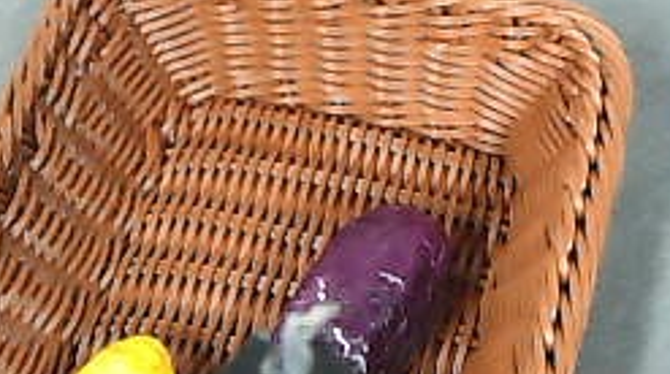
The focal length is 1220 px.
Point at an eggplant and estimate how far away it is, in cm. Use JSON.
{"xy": [378, 269], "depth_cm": 36.5}
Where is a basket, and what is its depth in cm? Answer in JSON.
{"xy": [215, 98], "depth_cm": 45.0}
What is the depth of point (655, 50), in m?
0.447
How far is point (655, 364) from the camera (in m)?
0.395
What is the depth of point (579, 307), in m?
0.344
